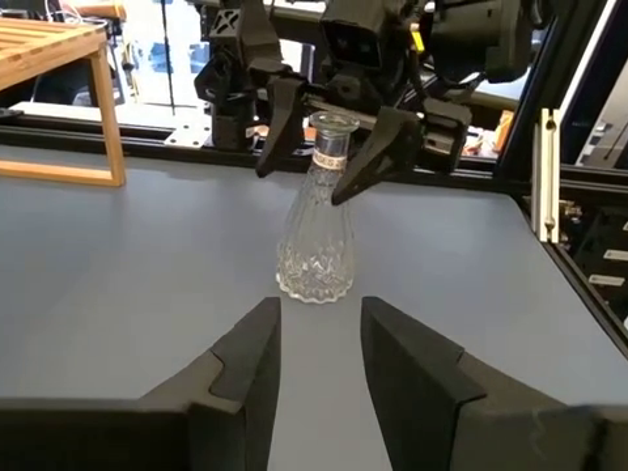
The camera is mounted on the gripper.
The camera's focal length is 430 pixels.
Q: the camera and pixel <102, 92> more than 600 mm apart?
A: nope
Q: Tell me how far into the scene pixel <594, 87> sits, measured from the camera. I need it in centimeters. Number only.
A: 170.9
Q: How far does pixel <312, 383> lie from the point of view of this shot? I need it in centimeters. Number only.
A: 28.2
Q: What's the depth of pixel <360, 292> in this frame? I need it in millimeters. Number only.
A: 366
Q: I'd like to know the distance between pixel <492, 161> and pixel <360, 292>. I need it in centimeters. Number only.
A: 33.0
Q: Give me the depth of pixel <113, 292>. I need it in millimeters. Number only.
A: 329
